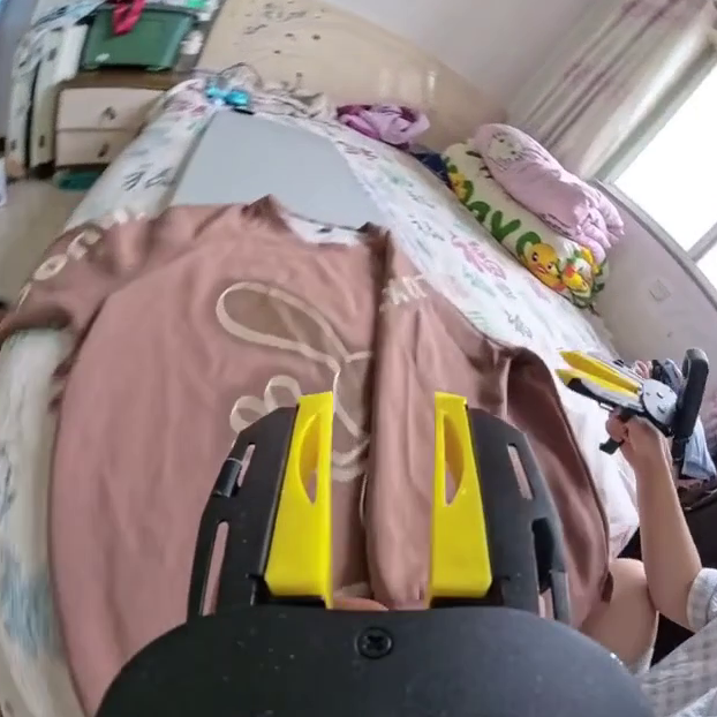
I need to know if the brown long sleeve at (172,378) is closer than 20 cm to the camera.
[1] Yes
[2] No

2

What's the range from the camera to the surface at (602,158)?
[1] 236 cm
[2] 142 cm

2

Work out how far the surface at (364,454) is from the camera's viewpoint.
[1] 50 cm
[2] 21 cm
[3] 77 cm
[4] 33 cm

4

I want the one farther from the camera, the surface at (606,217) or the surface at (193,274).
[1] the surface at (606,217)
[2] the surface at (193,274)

1

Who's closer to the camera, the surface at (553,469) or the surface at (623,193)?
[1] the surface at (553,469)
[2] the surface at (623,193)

1

